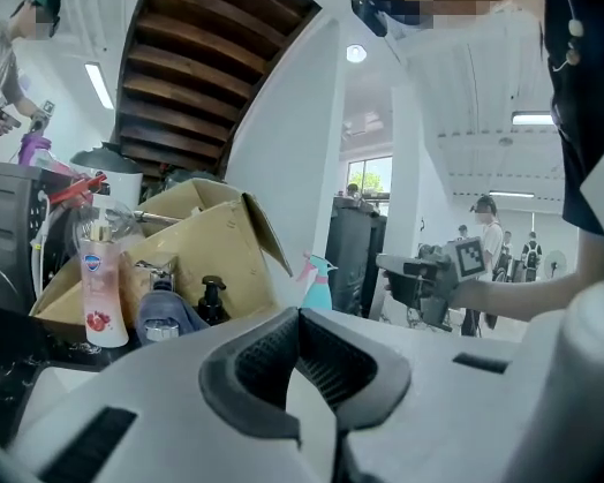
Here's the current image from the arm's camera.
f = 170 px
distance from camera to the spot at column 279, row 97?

1188 millimeters

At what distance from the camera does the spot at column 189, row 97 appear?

1075 millimeters

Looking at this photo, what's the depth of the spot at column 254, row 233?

350 millimeters

